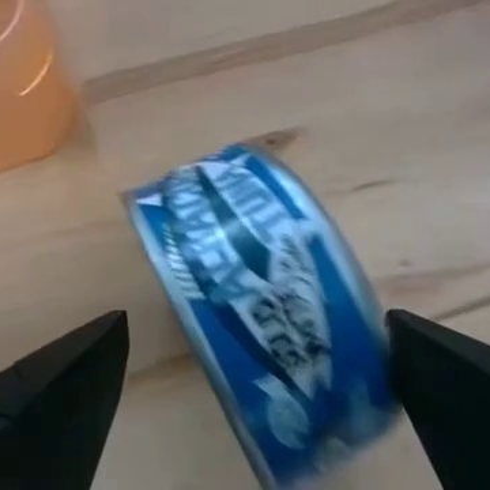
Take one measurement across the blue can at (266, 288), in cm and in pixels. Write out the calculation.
True span ≈ 6.8 cm
Opposite edges: (202, 159), (349, 454)
Span in the image = √((349 − 202)² + (454 − 159)²) = 330 px
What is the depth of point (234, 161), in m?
0.09
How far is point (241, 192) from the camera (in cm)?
8.7
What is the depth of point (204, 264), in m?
0.08
